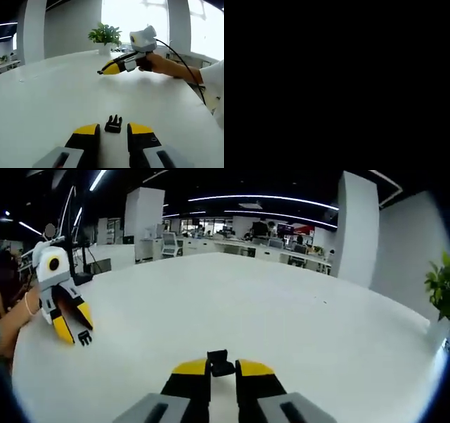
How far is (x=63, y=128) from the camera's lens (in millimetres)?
117

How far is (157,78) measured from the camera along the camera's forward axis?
32.0cm

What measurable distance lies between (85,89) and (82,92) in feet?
0.058

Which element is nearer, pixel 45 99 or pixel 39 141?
pixel 39 141

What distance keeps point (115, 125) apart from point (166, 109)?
0.336ft

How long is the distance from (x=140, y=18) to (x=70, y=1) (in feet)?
7.252

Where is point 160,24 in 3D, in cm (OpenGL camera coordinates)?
(123.1, 145.1, -190.4)

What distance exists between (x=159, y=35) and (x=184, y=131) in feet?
8.341

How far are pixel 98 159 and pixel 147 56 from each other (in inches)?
10.74

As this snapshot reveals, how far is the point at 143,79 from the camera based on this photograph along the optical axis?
0.307 m

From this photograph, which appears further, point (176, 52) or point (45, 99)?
point (176, 52)

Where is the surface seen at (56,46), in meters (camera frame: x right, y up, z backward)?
(-1.830, 1.186, -2.682)

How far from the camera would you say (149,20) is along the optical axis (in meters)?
1.944

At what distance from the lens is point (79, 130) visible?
9.0cm

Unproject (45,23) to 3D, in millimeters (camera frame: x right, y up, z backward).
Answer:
(-2394, 2153, -2448)

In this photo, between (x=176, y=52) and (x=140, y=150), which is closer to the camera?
(x=140, y=150)

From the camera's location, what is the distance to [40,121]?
0.393 ft

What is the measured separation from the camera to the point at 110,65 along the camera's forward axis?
30.1cm

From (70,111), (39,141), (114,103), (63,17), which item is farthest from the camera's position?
(63,17)

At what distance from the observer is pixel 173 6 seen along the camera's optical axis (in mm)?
1517

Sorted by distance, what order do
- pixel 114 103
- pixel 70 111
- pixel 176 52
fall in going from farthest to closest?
pixel 176 52, pixel 114 103, pixel 70 111

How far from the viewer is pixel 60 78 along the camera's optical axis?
11.92 inches

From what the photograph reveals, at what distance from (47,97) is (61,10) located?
347.0 cm
